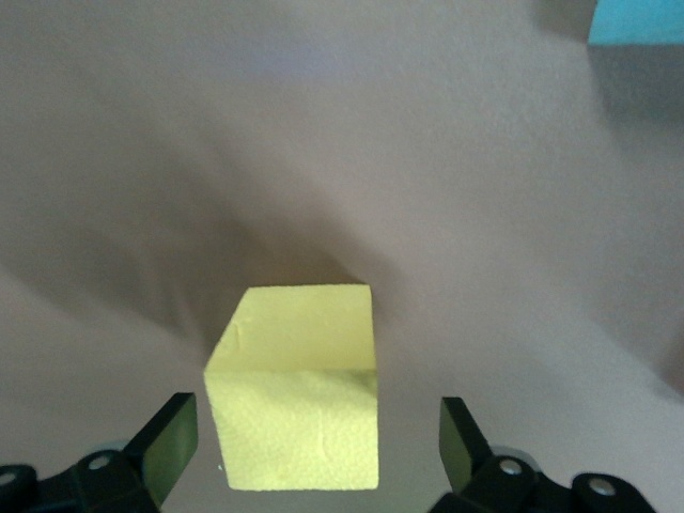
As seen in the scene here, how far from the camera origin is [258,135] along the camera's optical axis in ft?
0.549

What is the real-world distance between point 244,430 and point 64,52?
0.157 metres

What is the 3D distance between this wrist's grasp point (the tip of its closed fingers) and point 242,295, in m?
0.068

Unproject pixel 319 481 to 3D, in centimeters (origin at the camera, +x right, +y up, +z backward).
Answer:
(-1.0, -8.2, -15.2)

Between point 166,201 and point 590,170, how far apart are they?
0.589ft

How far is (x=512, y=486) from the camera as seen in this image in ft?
0.318

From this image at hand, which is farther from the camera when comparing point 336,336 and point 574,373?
point 574,373

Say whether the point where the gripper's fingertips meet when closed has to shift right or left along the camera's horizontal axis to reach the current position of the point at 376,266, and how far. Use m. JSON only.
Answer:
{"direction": "right", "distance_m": 0.025}

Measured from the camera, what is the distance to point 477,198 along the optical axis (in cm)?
17.6

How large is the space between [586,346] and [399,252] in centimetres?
10.7

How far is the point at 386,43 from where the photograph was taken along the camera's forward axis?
6.02 inches

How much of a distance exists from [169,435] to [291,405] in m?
0.038

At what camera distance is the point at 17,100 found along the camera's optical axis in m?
0.165

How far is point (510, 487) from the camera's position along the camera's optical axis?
97 millimetres

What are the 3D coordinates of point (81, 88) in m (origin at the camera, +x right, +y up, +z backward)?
(-0.104, 0.068, -0.162)

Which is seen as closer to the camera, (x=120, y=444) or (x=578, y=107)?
(x=578, y=107)

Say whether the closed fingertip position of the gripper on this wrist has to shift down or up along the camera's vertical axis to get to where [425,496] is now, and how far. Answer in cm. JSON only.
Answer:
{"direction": "down", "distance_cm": 8.0}

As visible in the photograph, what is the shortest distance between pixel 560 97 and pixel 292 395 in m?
0.149

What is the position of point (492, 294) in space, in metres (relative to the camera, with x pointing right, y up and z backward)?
(0.069, -0.016, -0.193)

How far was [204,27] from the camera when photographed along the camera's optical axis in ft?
0.500

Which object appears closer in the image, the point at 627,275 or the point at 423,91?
the point at 423,91

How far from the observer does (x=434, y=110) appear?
0.162 meters

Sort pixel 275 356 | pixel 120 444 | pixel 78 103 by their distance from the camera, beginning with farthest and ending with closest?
pixel 120 444 → pixel 78 103 → pixel 275 356

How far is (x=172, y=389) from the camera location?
0.719 feet

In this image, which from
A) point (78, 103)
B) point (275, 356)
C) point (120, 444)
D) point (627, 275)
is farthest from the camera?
point (120, 444)

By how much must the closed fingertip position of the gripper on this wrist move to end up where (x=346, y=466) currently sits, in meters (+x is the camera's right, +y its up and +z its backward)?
(0.011, -0.012, 0.015)

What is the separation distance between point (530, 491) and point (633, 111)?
0.146 meters
